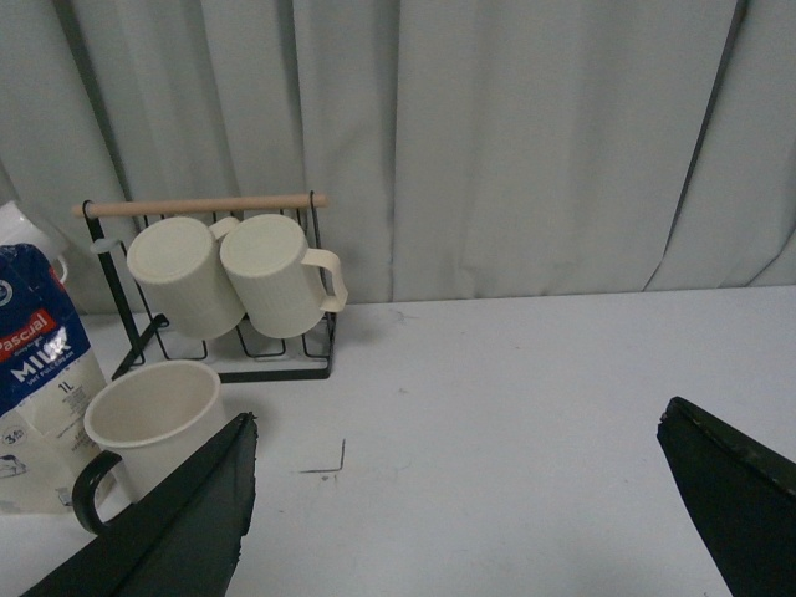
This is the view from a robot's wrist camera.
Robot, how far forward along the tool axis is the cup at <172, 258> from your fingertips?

The cup at <172, 258> is 30.8 centimeters ahead.

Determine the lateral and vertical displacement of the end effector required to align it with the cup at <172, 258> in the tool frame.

To line the gripper up with the cup at <172, 258> in its own frame, it should move 20.2 centimeters to the left and 10.7 centimeters down.

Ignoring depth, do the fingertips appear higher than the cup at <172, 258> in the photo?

No.

